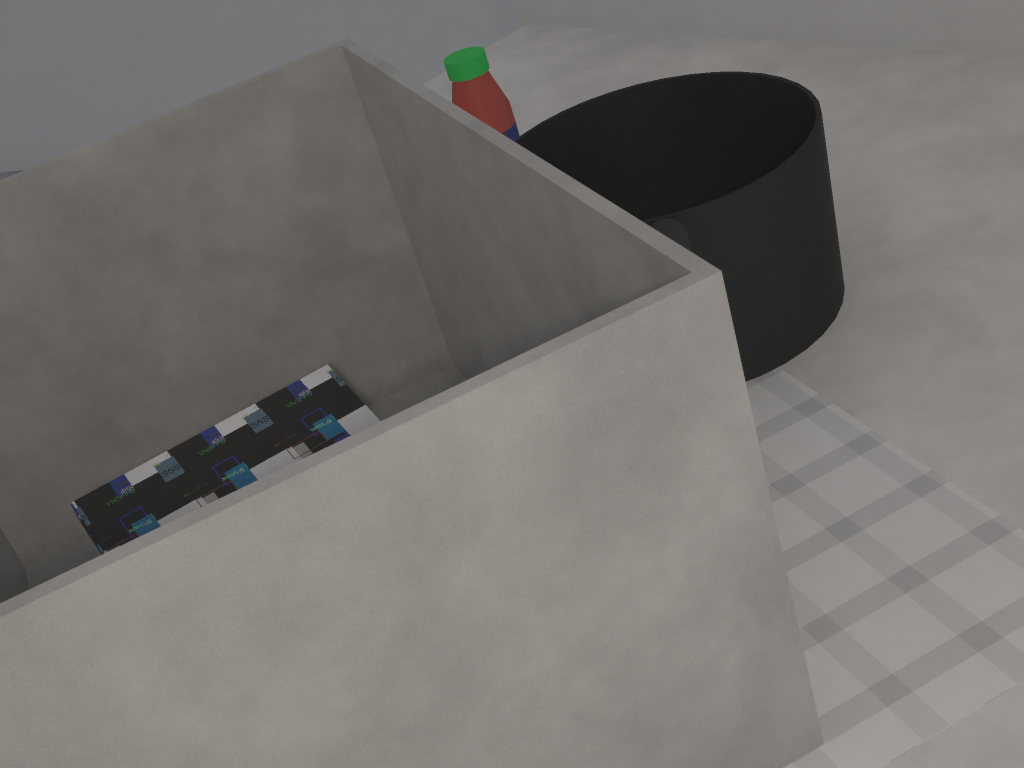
Q1. Is the spot at pixel <811, 45> at less than 70 inches from the camera?
A1. yes

Q2. How far is the spot at pixel <832, 319> from where the picture was taken?
A2. 30.8 inches, roughly.

Q3. Which is farther out, the spot at pixel <29, 612> or the spot at pixel <773, 273>?
A3. The farther one is the spot at pixel <773, 273>.

Q4. need distance the spot at pixel <832, 319> to the spot at pixel <654, 345>
A4. 15.3 inches or so.

Q5. The spot at pixel <654, 345> — depth?
A5. I'd say 16.6 inches.

Q6. Estimate how far from the lens the spot at pixel <599, 717> is.
A6. Roughly 18.8 inches.

Q7. Q: distance between the spot at pixel <29, 612> and the spot at pixel <811, 45>?
A7. Roughly 37.1 inches.

